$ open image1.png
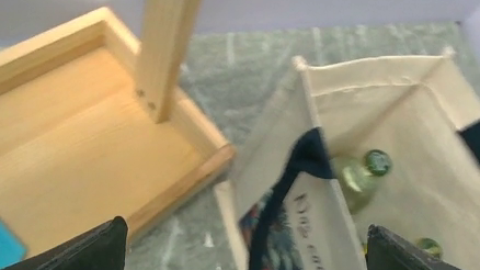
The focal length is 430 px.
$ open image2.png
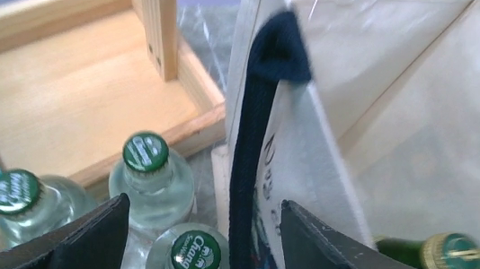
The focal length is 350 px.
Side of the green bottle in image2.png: right.
